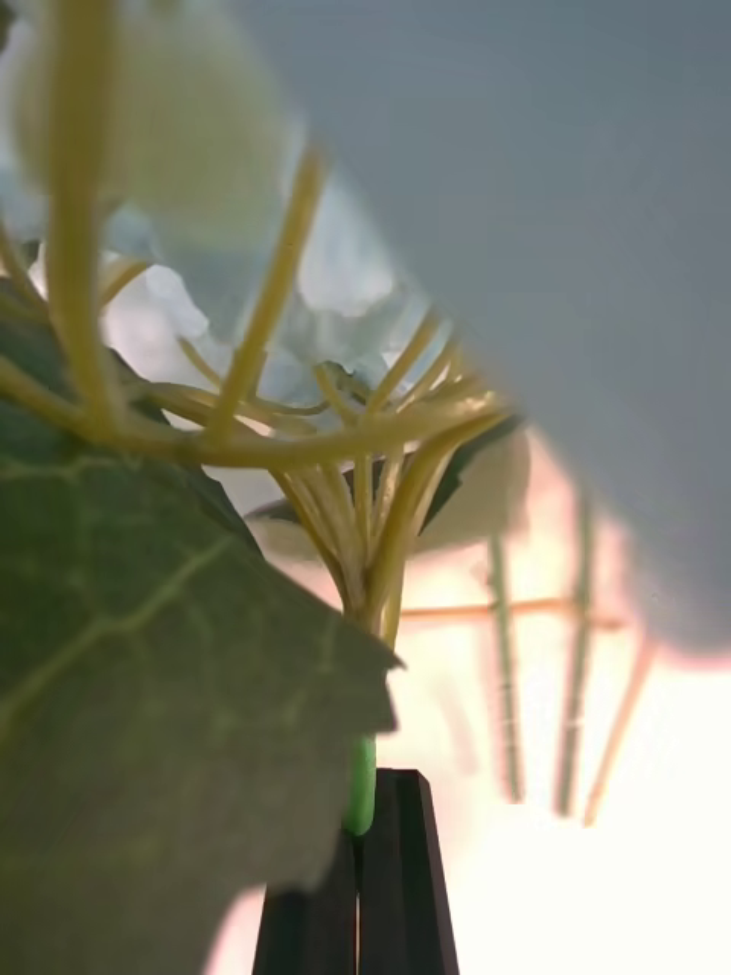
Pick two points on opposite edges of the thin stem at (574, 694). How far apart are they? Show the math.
Real span ≈ 15.6 cm
Edges: (565, 815), (589, 501)
Span in pixels = sqrt((589 - 565)^2 + (815 - 501)^2) = 315 px
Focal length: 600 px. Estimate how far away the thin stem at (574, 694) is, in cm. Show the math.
Distance = focal length * real span / span in pixels = 600 * 15.6 / 315 = 29.7 cm
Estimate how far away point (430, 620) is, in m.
0.250
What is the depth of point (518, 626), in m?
0.266
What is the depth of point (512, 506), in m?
0.257
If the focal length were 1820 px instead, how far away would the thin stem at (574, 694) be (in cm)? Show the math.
Distance = focal length * real span / span in pixels = 1820 * 15.6 / 315 = 90.1 cm
